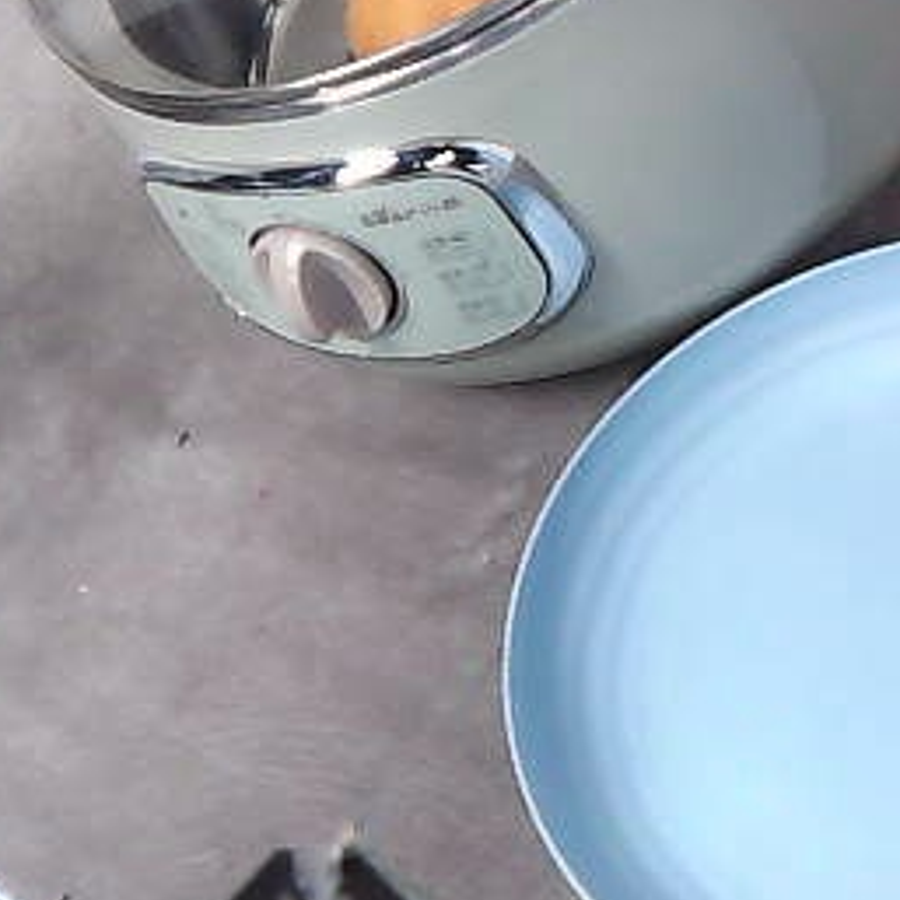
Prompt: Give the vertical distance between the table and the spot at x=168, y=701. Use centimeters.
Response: approx. 0.0cm

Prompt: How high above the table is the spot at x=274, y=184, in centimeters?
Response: approx. 11.5cm

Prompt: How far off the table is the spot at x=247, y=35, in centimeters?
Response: approx. 6.3cm

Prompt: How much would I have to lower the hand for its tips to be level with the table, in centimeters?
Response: approx. 24.6cm

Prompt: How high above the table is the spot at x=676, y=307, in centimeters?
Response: approx. 3.5cm

